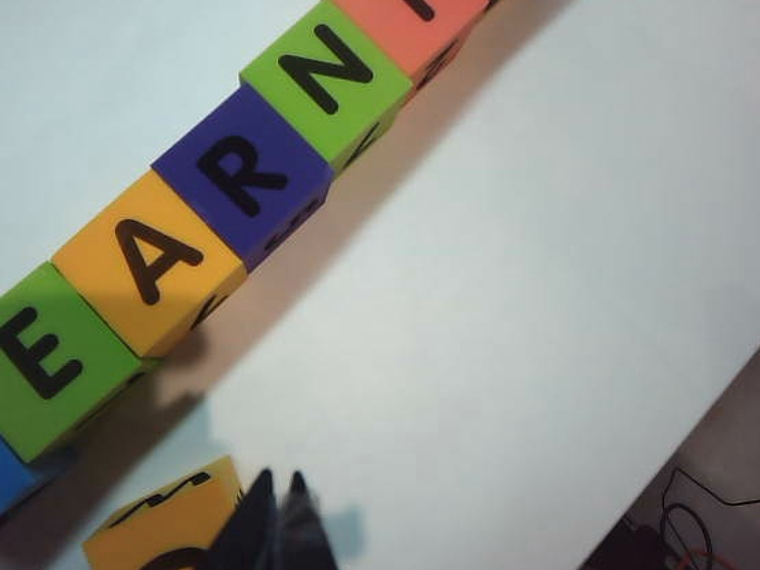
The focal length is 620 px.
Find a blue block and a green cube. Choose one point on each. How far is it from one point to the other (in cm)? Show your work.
Blue block: pixel (254, 180), depth ≈ 21.6 cm
Green cube: pixel (323, 74), depth ≈ 22.7 cm
Gap across the image ≈ 4.6 cm
Depth gap = 22.7 − 21.6 = 1.1 cm
Distance = √(gap across the image² + depth gap²) = √(4.6² + 1.1²) = 4.7 cm
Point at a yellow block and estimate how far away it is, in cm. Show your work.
Position in the image: (147, 262)
Edge pixels: (100, 313), (200, 220)
Size in pixels = √((200 − 100)² + (313 − 220)²) = 137 px
True size ≈ 4.4 cm
Depth = focal length × true size / size in pixels = 620 × 4.4 / 137 = 19.9 cm
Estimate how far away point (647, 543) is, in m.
1.062
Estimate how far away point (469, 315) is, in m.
0.290
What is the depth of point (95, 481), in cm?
26.0
